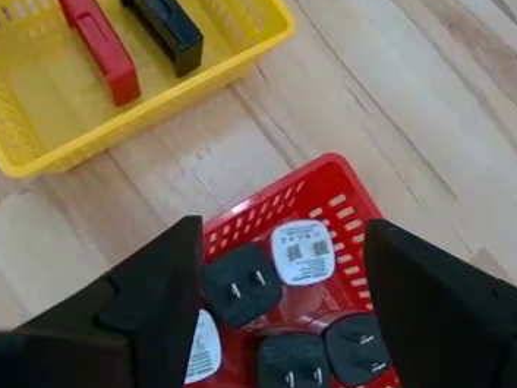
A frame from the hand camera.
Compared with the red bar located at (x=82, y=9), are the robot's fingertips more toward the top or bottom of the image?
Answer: Bottom.
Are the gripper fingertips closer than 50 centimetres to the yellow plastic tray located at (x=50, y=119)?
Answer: Yep.
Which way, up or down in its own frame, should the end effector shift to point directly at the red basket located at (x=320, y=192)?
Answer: Down.
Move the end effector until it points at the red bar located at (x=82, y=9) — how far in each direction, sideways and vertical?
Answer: Left by 9.4 centimetres, up by 4.1 centimetres.
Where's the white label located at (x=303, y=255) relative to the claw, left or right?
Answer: Right.
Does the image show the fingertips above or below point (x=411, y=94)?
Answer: Below.
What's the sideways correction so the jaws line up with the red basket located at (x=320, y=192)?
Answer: Right by 2.8 centimetres.
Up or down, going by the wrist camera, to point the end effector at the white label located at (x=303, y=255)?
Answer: Down.
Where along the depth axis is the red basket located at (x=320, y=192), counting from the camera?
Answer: 23.4 centimetres.
